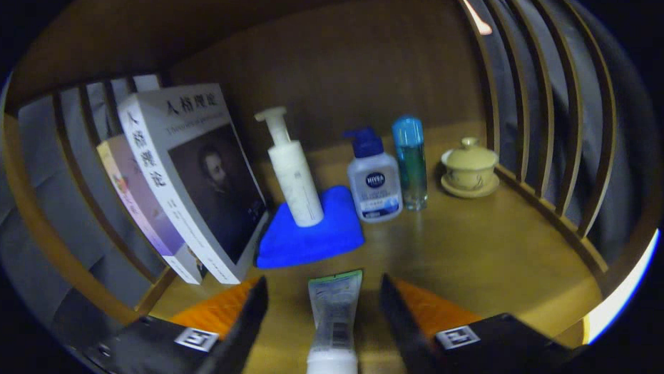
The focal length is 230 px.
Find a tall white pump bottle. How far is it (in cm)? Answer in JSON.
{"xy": [288, 157], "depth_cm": 26.8}
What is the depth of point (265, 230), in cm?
33.3
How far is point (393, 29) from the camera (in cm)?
25.8
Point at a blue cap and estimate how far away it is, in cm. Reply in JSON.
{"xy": [405, 128], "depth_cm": 24.5}
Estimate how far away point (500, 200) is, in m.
0.27
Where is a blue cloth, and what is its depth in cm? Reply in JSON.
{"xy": [294, 245], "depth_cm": 26.5}
